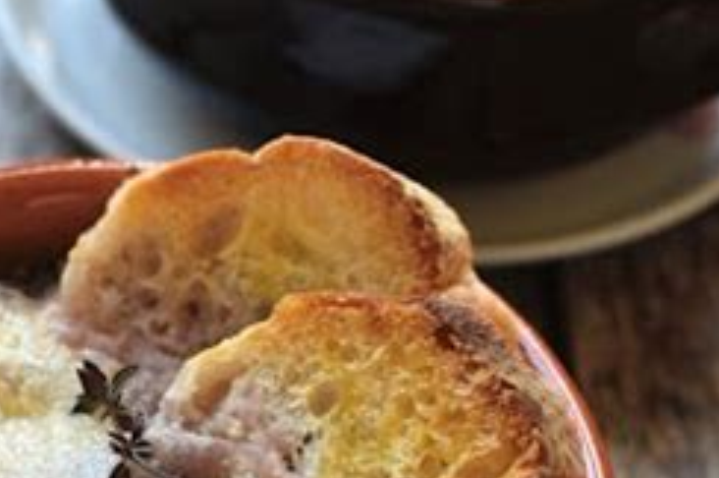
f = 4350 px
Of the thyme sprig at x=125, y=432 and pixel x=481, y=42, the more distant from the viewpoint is pixel x=481, y=42.
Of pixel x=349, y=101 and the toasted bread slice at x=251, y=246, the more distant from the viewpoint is pixel x=349, y=101.
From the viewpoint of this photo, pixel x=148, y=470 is 64 cm away.
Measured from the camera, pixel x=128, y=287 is 67 cm away.
